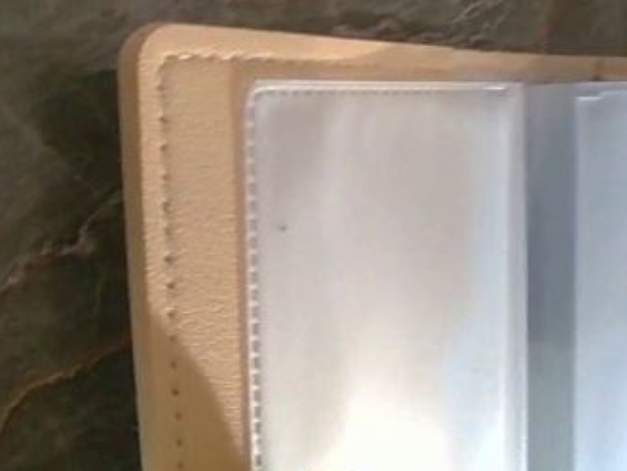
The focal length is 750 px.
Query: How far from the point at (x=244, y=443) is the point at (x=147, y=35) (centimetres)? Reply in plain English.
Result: Looks like 5 cm.
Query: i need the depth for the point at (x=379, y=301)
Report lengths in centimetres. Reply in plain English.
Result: About 11 cm from the camera.
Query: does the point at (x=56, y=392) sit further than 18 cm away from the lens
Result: no
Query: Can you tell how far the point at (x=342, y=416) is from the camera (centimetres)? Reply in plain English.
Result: Maybe 10 cm.
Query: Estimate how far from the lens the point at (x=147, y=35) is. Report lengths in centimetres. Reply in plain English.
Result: Somewhere near 8 cm.
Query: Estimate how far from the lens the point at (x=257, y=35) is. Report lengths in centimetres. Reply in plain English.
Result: Close to 9 cm.
